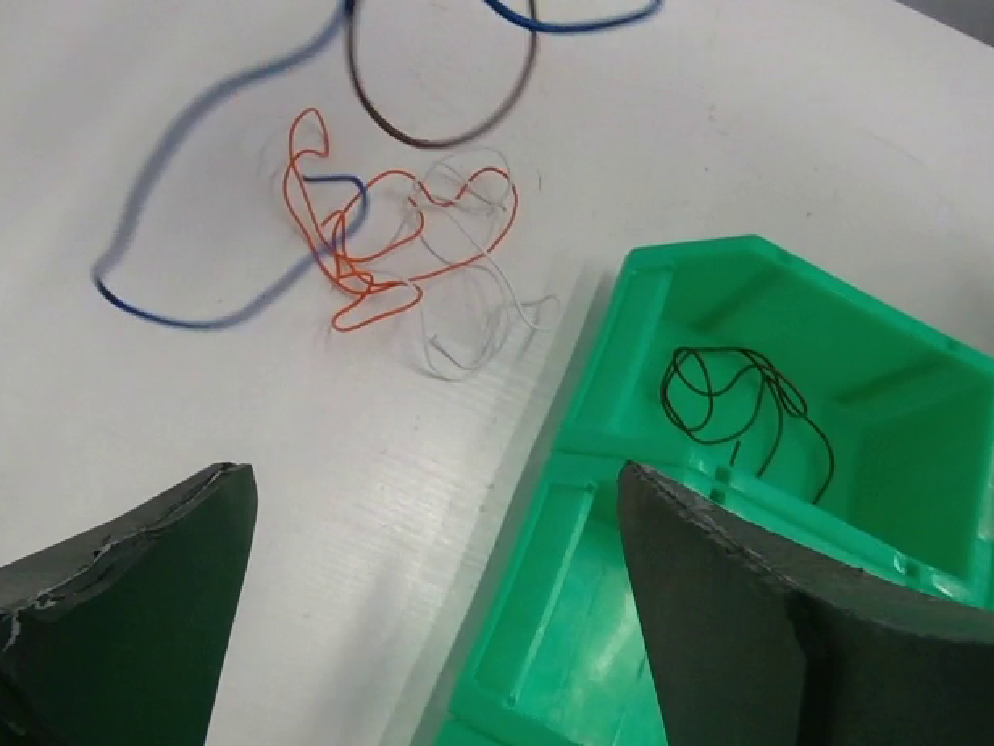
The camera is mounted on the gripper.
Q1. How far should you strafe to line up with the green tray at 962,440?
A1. Right 9.5 inches.

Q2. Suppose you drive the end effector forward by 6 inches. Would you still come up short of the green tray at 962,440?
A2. No.

